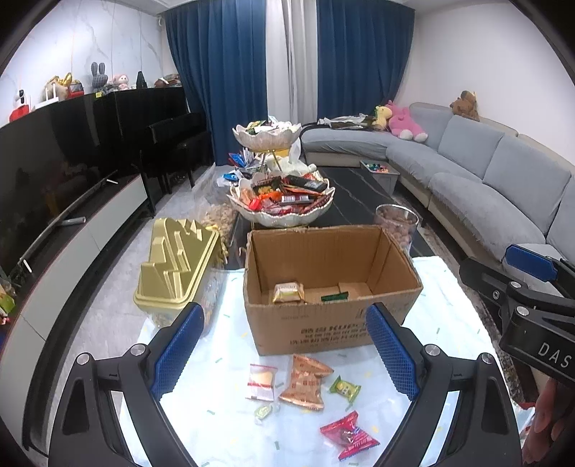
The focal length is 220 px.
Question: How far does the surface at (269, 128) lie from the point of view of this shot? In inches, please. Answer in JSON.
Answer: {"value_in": 21.2}

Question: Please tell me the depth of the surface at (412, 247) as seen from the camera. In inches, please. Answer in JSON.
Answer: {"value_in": 21.6}

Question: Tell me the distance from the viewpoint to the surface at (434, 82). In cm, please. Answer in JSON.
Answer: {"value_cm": 160.9}

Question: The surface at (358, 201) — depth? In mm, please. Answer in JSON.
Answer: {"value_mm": 763}

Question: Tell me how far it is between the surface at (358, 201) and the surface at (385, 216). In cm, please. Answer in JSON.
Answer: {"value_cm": 32.2}

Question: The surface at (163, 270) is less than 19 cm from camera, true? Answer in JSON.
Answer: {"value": false}

